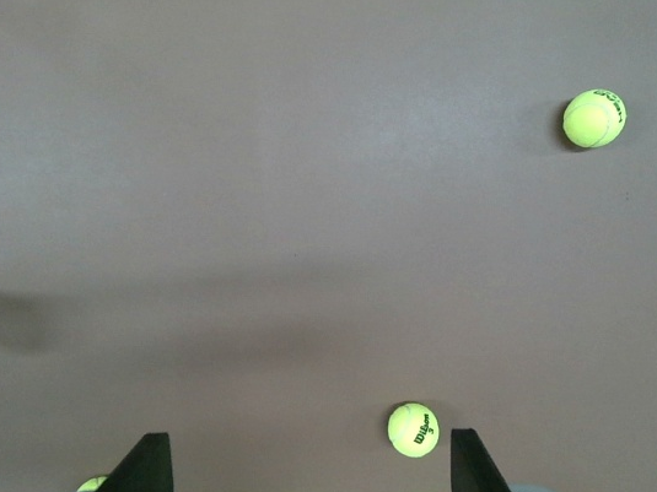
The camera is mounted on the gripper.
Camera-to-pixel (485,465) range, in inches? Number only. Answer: 4.7
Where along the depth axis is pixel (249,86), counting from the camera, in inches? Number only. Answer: 24.3
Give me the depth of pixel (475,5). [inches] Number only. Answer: 23.1
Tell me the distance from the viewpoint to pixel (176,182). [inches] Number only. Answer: 25.1
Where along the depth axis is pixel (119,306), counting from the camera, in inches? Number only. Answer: 26.2
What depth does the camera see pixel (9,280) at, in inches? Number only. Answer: 26.4
